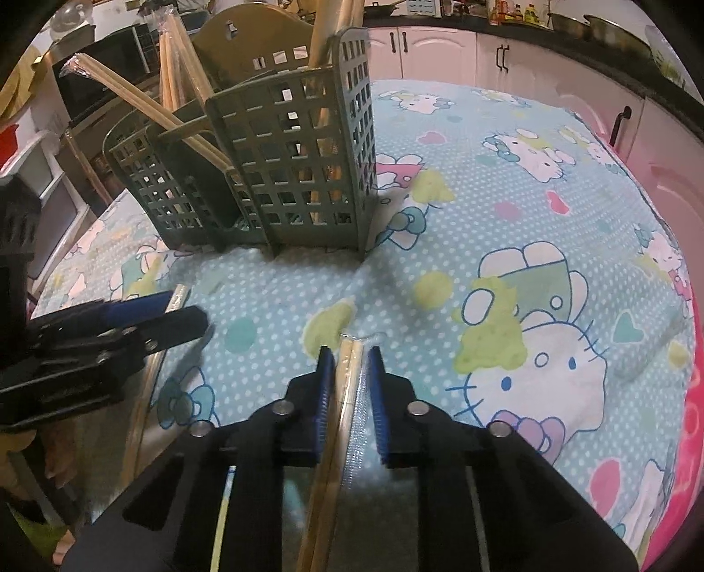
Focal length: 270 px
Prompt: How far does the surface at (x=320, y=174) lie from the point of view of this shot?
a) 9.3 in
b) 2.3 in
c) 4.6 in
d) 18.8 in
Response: c)

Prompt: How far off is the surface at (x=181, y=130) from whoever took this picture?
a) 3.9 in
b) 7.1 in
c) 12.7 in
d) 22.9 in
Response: a)

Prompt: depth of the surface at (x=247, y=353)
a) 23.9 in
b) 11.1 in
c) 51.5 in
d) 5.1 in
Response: d)

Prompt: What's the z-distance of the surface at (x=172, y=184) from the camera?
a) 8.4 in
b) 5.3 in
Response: b)

